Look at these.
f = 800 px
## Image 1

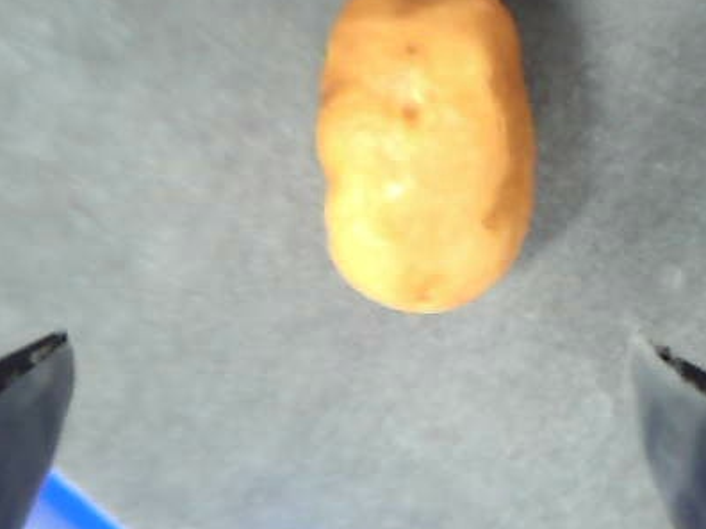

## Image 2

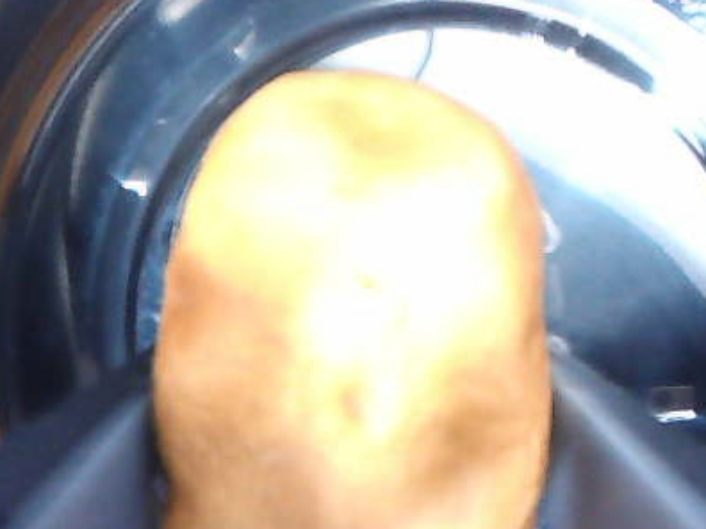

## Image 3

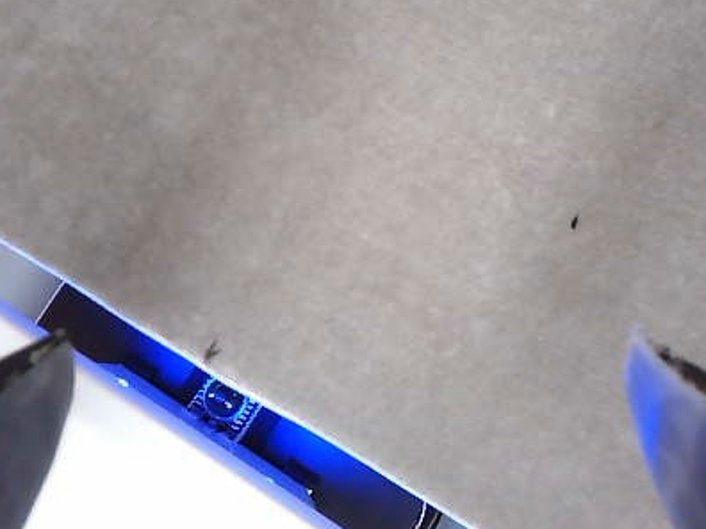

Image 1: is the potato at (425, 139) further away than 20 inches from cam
no
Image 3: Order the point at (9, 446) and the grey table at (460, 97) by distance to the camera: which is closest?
the point at (9, 446)
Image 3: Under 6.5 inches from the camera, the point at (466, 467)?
no
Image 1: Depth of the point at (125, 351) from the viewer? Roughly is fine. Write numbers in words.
eleven inches
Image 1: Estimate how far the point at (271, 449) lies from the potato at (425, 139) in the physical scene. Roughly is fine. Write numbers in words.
five inches
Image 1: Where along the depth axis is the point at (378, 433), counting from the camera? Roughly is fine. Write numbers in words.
ten inches
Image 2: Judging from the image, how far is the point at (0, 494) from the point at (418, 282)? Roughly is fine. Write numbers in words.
two inches
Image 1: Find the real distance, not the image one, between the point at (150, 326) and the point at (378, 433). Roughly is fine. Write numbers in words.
three inches
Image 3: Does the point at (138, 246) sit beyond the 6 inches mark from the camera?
yes
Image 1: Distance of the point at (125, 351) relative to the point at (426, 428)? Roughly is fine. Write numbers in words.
four inches
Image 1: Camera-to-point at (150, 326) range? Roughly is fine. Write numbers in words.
eleven inches
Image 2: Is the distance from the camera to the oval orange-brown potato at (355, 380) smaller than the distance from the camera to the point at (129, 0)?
yes
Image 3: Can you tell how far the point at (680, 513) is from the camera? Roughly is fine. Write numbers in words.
five inches
